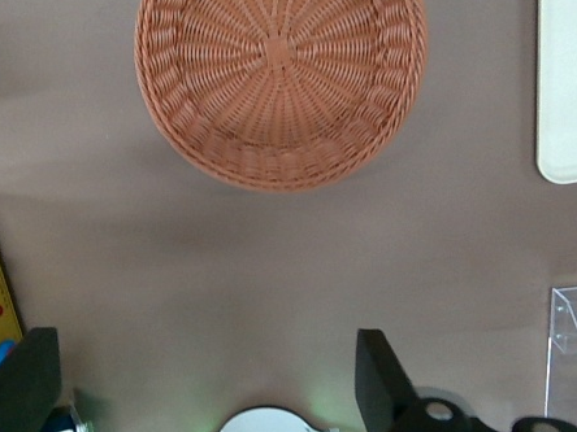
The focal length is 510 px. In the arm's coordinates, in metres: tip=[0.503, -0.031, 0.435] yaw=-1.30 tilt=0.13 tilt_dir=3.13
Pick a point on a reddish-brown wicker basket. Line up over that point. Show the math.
Reddish-brown wicker basket: at (281, 31)
Spot straight below the gripper: (248, 115)
Error right in the picture ≈ 0.036 m
Error up in the picture ≈ 0.091 m
Picture right, in the arm's axes = (cos(yaw), sin(yaw)) = (cos(-1.30), sin(-1.30)) = (0.267, -0.964)
Picture up, in the arm's axes = (-sin(yaw), cos(yaw)) = (0.964, 0.267)
Move = error right × picture right + error up × picture up = 0.036 × (0.267, -0.964) + 0.091 × (0.964, 0.267) = (0.097, -0.010) m
Goal = tip + move = (0.503, -0.031) + (0.097, -0.010) = (0.600, -0.041) m
Distance to move = √(0.097² + (-0.010)²) = 0.098 m
Lined up before moving (within 0.02 m)? 0.098 ≥ 0.02, so no
